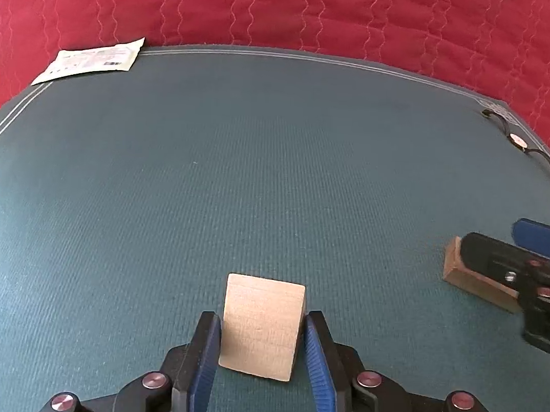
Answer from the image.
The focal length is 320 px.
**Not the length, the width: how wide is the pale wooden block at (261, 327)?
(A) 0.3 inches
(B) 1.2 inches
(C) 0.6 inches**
B

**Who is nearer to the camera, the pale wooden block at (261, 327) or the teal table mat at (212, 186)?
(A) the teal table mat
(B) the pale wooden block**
B

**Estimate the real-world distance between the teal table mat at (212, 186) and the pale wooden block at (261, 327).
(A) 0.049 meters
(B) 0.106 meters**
B

